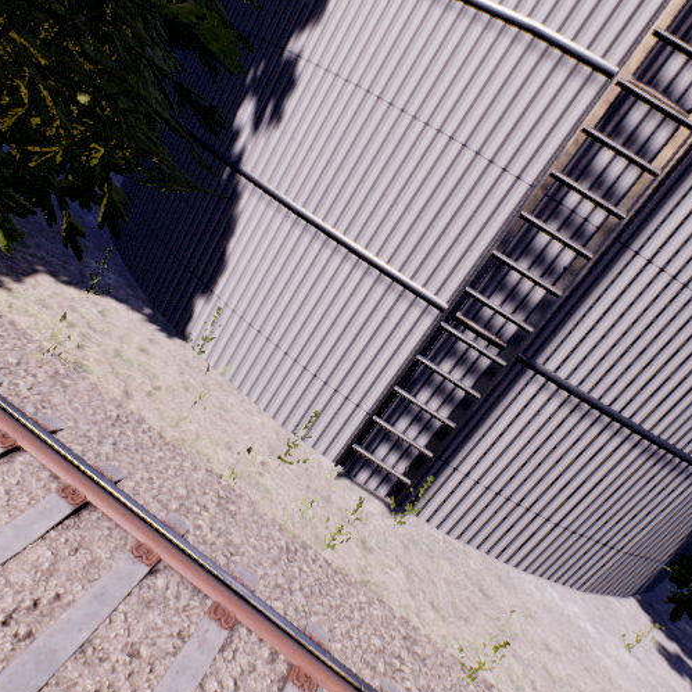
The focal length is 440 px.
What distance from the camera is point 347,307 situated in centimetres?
613

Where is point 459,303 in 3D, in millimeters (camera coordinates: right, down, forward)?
(1377, -529, 5507)

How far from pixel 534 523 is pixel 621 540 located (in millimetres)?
1656

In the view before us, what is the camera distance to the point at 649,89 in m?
4.92

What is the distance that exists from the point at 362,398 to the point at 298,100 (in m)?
4.29

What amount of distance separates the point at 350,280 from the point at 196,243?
2.81 meters

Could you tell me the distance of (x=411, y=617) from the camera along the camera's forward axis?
489 centimetres

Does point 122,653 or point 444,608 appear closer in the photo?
point 122,653

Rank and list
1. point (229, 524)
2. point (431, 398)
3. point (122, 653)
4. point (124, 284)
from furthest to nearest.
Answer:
point (124, 284)
point (431, 398)
point (229, 524)
point (122, 653)

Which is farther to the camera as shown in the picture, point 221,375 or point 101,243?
point 101,243

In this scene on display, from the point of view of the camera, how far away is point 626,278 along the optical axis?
5515 millimetres

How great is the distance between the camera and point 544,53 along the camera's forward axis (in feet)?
16.6

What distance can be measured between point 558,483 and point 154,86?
8.74 meters

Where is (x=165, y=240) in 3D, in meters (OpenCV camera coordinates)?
(-3.16, -1.84, 7.58)

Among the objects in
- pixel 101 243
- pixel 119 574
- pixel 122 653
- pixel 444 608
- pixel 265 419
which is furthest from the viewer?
pixel 101 243

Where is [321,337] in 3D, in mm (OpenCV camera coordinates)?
(-371, -122, 6313)

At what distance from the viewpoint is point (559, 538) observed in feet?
22.8

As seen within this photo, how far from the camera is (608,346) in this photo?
5769 mm

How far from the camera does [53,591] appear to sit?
9.65ft

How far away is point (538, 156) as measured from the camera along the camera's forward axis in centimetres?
529

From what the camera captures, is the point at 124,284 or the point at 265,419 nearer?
the point at 265,419

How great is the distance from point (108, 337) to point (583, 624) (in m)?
8.08

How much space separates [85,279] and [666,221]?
8.17m
